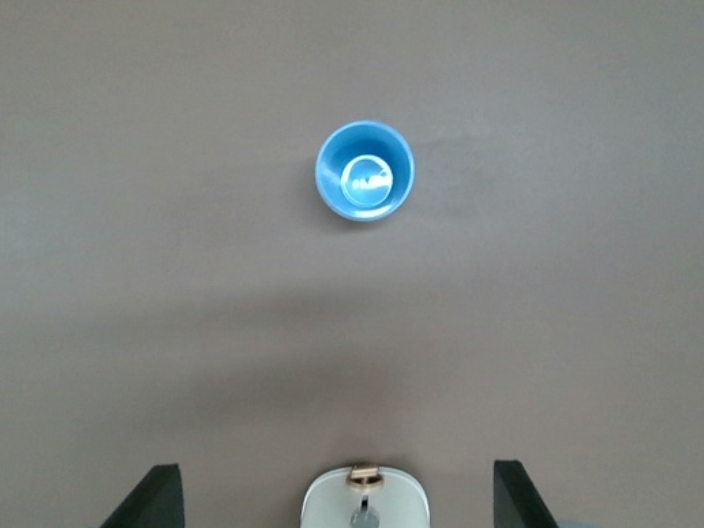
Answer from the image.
Guess how far point (377,281) is from the lens. [cm] Roughly is fine. Tell me briefly. Answer: About 56 cm.
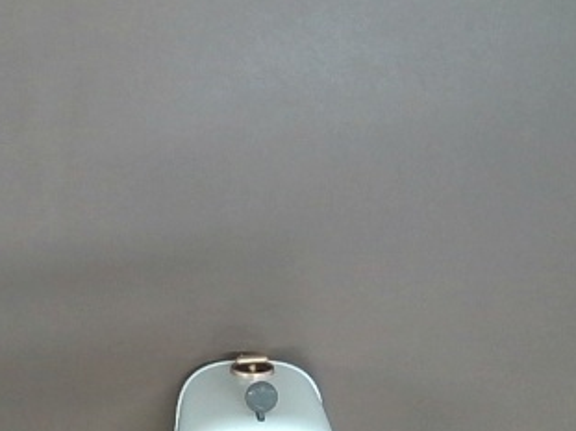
Guess how far point (334,34) is from the lens. [cm] Roughly is fine. Tell me briefly. Answer: About 65 cm.
